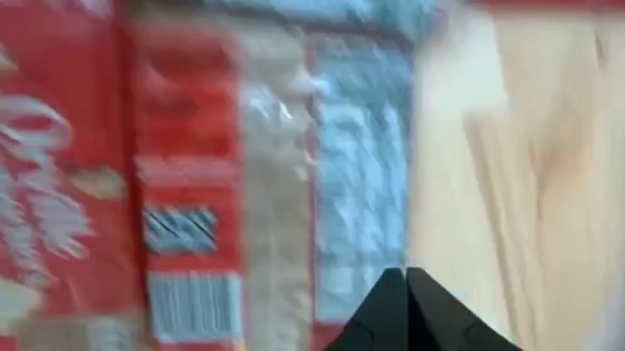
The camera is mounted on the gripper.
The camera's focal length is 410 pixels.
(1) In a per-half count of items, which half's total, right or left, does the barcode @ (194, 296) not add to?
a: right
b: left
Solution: a
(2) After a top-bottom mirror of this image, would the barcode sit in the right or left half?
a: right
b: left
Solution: b
